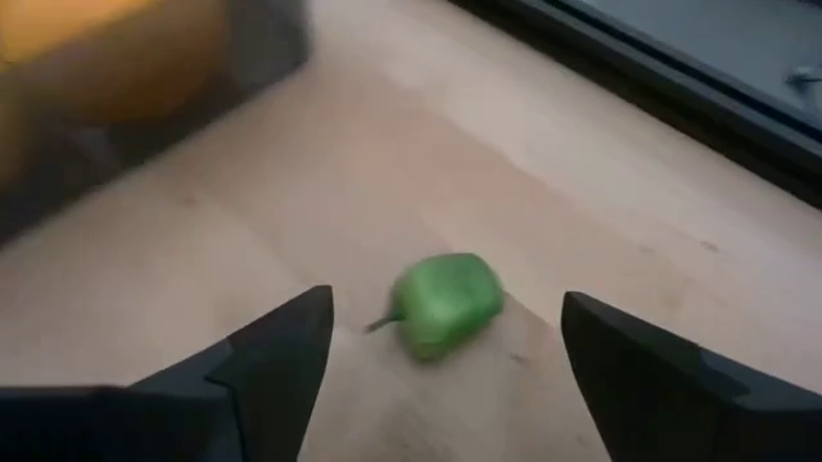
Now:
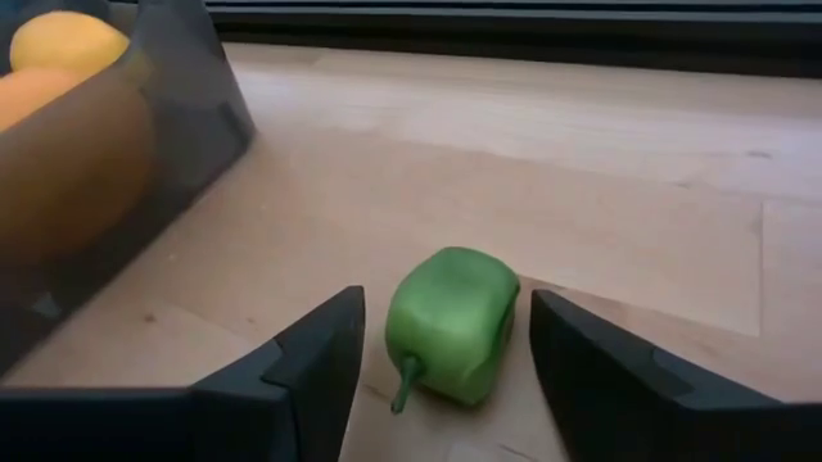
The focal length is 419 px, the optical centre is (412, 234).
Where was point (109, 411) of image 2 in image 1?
on the gripper
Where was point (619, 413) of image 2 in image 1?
on the gripper
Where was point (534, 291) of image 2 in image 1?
on the gripper
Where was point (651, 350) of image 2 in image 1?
on the gripper
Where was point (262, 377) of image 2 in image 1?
on the gripper
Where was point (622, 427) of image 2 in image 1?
on the gripper
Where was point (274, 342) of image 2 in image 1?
on the gripper
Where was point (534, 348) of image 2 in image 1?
on the gripper
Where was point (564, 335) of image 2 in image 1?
on the gripper
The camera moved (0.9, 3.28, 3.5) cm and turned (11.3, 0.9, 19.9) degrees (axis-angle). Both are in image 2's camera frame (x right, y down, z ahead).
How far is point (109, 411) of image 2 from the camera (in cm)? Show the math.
Match in image 1: it moves with the camera, so can't triangulate
Depth by eye ≈ 3.5 cm
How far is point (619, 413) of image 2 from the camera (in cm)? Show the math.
Match in image 1: it moves with the camera, so can't triangulate
Depth by eye ≈ 6.9 cm
